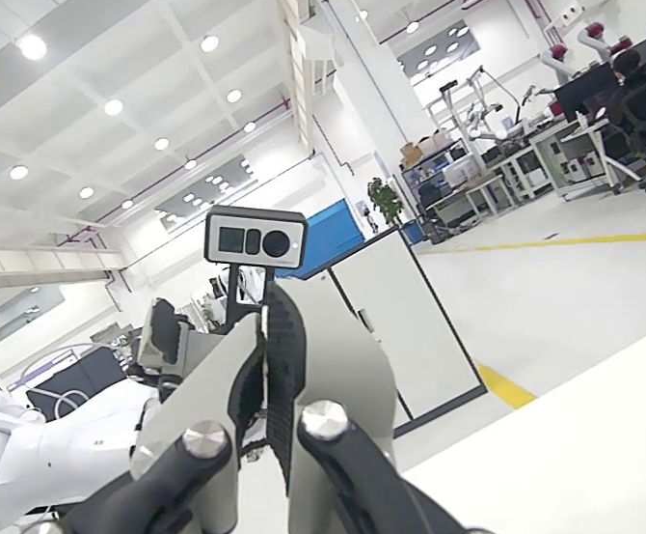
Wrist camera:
Query: Find the distance between the spot at (27, 276) and the camera.
Result: Maybe 577 cm.
Query: The spot at (563, 427) from the spot at (244, 55), distance?
Result: They're about 607 cm apart.
Query: Give the depth of the spot at (409, 132) relative to the camera.
Result: The depth is 575 cm.
Query: From the camera, how far is the spot at (643, 450)?
Result: I'd estimate 38 cm.
Query: Looking at this photo, is the spot at (226, 126) farther from the camera than the spot at (244, 55)?
Result: Yep.
Query: I'm trying to tell which is farther from the camera, the spot at (563, 427) or the spot at (429, 395).
Result: The spot at (429, 395) sits farther back.
Query: How long would a straight line from the spot at (643, 450) to the spot at (27, 276) be?
Result: It's about 682 cm.
Query: how far is the spot at (226, 126) from the spot at (409, 132) in real life
Result: roughly 253 cm
